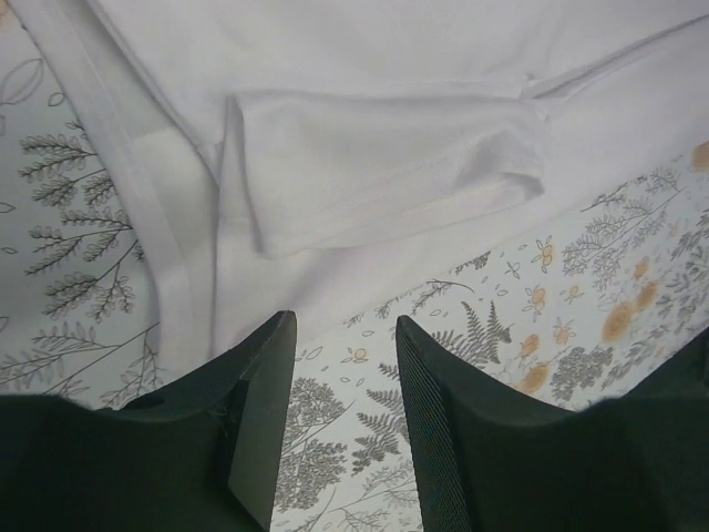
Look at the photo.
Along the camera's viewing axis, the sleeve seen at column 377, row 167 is 9.2 in out.
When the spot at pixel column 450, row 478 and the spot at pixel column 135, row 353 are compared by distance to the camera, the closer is the spot at pixel column 450, row 478.
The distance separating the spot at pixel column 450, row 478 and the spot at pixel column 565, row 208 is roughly 11.7 in.
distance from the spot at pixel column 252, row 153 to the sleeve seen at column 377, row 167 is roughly 2.7 in
